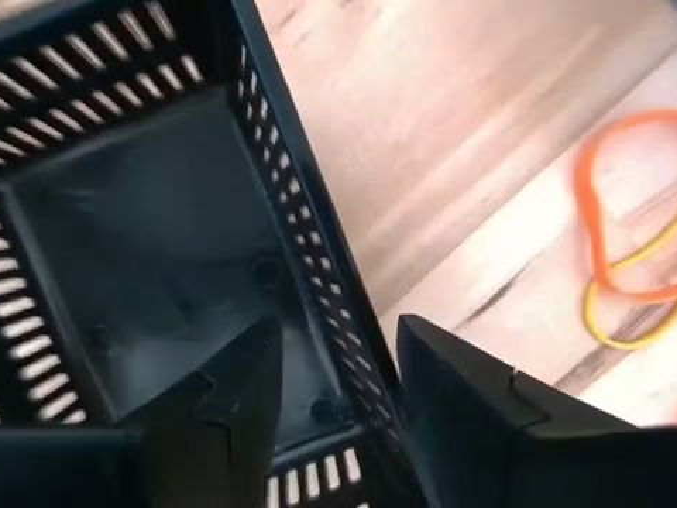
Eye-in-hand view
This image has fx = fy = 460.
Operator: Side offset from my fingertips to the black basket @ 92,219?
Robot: Left 0.083 m.
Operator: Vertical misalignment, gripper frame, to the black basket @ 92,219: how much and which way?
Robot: Up 0.014 m.
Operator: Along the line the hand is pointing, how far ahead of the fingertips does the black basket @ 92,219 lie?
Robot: 0.057 m.
